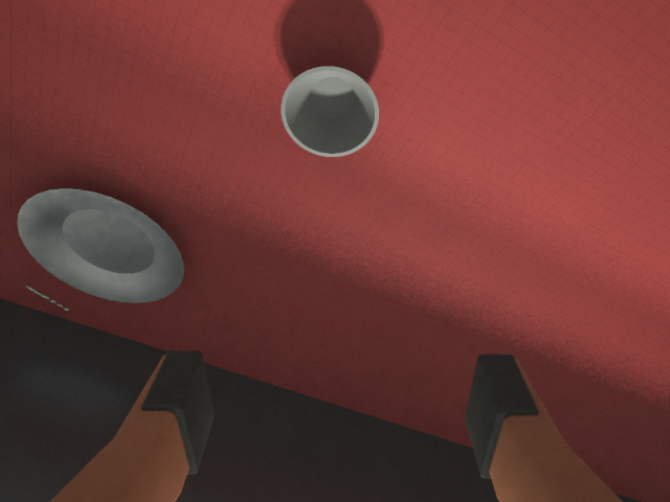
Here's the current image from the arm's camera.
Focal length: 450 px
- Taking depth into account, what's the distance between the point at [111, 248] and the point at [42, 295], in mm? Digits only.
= 172
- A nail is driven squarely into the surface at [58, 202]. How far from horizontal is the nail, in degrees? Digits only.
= 67
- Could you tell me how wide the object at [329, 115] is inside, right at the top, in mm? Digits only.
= 75
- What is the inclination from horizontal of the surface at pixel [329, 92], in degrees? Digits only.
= 0
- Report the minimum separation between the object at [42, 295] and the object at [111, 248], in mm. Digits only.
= 83
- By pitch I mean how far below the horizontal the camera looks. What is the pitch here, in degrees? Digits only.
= 45
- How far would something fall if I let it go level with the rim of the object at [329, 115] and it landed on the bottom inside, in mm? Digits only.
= 30
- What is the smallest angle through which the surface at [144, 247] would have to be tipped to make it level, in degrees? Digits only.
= 0
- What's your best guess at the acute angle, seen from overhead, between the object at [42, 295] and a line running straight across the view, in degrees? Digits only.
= 54
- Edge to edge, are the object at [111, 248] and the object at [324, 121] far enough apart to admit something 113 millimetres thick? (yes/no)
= Yes
